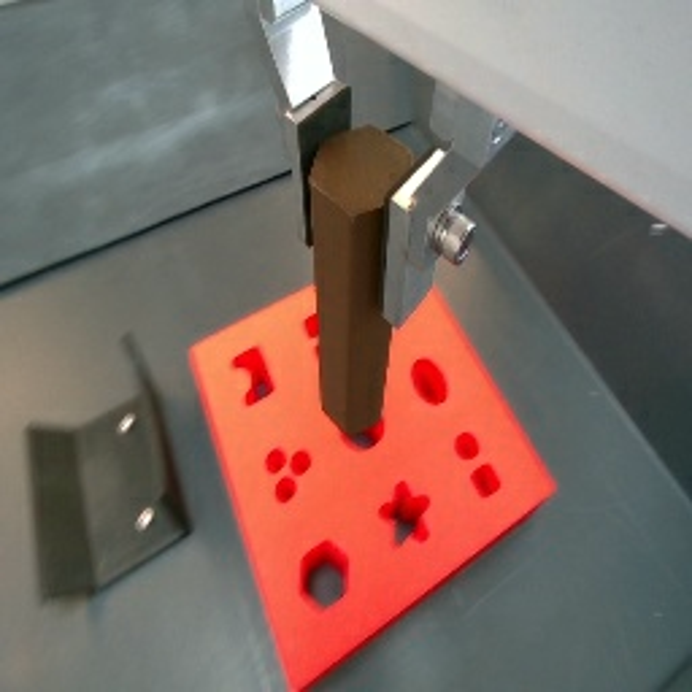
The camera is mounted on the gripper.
- What's the depth to the point at [352, 444]?
- Maybe 390mm.
- Could you figure out which of the point at [393, 609] and the point at [458, 68] is farther away?
- The more distant is the point at [393, 609].
- The point at [85, 466] vs the point at [355, 268]: how much deeper into the scene is the first?
- 244mm more distance.
- Find the distance between the point at [458, 436] and the camera.
- 352mm, roughly.
- How far away from the viewer does the point at [501, 198] sit?
- I'd say 498mm.
